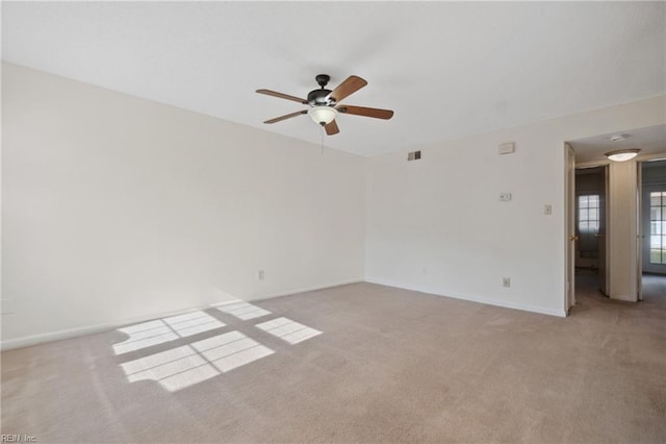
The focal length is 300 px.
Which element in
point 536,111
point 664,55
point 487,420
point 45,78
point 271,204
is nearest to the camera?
point 487,420

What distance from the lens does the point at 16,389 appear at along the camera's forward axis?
1952 millimetres

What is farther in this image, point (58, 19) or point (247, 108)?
point (247, 108)

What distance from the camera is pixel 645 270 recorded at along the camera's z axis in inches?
265

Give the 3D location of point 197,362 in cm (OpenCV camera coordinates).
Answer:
(-109, 112, 238)

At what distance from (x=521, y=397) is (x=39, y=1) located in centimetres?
393

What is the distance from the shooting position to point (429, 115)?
3.64 meters

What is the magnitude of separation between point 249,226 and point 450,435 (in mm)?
3339

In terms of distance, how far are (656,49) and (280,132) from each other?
3905 mm

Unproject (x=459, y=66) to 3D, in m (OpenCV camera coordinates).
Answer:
(1.06, -1.30, 2.49)

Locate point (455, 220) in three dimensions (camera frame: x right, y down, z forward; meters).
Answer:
(1.89, -0.02, 4.59)

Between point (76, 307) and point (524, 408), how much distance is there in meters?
3.84

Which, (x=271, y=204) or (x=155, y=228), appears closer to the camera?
(x=155, y=228)

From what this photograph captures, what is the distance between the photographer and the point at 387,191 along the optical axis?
5.50 meters

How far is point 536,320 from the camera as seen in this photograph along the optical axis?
346 cm

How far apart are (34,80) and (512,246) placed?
5.54 m

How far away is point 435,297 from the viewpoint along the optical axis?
14.9 ft

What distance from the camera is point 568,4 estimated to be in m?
1.77

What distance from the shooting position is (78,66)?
260cm

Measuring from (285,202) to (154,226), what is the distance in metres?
1.82

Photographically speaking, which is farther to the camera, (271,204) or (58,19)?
(271,204)

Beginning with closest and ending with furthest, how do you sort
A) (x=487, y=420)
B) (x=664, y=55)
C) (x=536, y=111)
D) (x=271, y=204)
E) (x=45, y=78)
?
(x=487, y=420) < (x=664, y=55) < (x=45, y=78) < (x=536, y=111) < (x=271, y=204)

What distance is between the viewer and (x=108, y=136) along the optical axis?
3062 millimetres
